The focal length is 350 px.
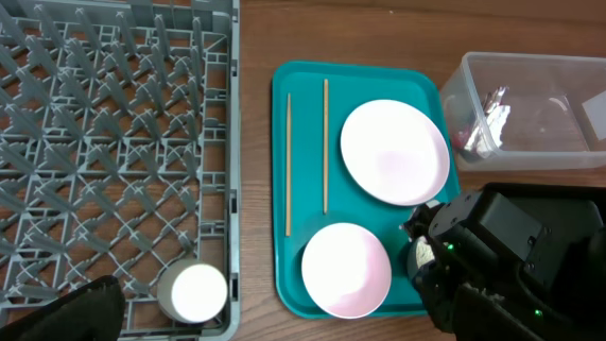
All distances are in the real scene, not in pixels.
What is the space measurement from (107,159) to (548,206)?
70.3 centimetres

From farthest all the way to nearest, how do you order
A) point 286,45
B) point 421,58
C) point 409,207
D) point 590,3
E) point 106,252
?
point 590,3 → point 421,58 → point 286,45 → point 409,207 → point 106,252

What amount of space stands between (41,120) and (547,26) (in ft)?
3.297

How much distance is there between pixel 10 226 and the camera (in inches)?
16.17

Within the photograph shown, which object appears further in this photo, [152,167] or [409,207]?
[409,207]

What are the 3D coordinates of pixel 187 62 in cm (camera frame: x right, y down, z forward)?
(-18.5, -17.3, 54.4)

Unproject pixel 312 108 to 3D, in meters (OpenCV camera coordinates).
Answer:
(0.015, -0.103, 0.578)

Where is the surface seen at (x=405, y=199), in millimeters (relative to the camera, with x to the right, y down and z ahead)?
(159, 44, 540)

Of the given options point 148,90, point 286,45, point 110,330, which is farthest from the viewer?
point 286,45

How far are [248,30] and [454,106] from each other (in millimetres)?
384

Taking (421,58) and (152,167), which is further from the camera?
(421,58)

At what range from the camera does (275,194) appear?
0.501 metres

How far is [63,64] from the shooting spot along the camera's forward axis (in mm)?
503

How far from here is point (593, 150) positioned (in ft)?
2.184

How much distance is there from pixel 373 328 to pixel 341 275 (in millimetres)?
87

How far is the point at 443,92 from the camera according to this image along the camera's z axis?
0.623 meters

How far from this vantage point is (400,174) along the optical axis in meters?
0.562

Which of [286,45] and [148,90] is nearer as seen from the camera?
[148,90]

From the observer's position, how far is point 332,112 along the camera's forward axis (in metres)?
0.585

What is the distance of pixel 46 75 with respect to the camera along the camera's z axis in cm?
49.9

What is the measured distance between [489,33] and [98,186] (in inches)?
31.43

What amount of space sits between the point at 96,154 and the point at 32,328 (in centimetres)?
43.2

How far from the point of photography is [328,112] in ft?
1.914
